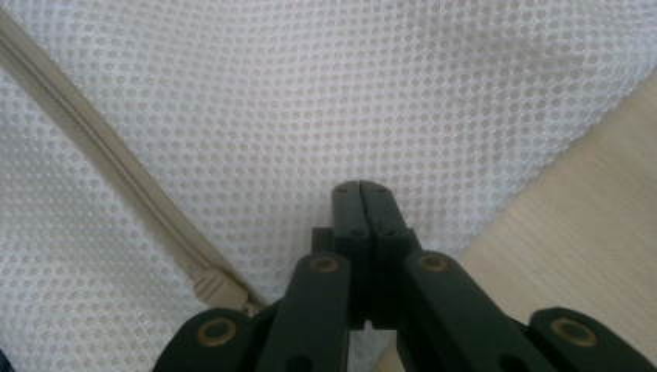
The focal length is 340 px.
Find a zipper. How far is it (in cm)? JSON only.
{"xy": [120, 183], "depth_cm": 10.4}
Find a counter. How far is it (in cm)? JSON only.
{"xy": [588, 233], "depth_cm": 11.0}
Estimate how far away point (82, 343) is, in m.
0.094
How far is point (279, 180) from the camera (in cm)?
10.5
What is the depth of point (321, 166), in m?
0.108
